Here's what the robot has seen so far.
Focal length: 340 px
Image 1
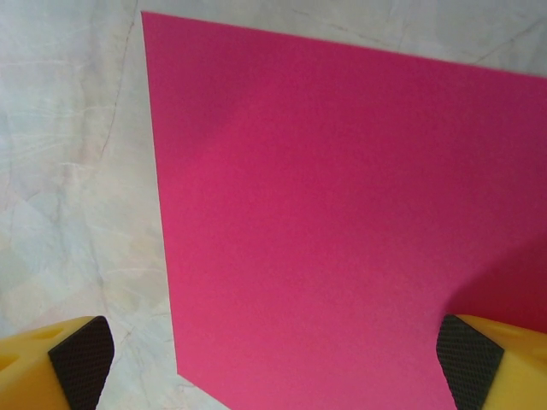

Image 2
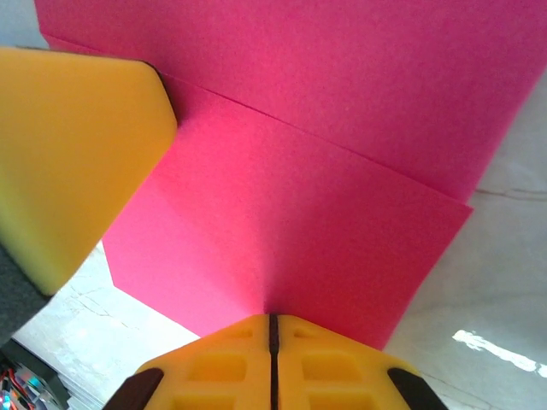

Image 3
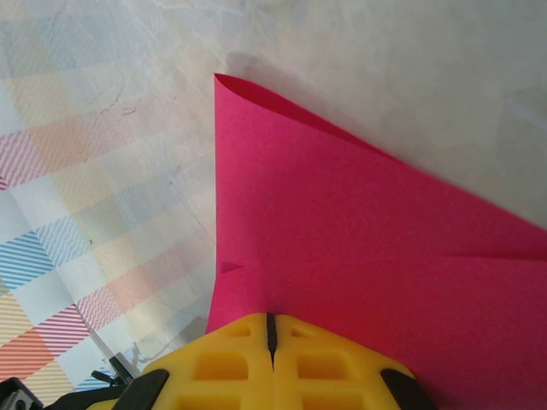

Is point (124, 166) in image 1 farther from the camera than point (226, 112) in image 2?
yes
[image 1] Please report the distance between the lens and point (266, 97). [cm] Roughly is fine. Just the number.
9
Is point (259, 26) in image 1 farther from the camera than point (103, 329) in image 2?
no
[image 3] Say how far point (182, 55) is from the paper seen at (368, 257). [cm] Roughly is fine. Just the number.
6
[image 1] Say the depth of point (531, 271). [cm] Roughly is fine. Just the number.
7
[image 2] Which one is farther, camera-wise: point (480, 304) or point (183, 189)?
point (183, 189)
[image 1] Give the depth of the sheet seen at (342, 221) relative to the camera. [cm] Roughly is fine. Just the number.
9
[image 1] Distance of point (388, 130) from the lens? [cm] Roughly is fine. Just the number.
8
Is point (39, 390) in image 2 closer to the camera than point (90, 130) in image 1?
no
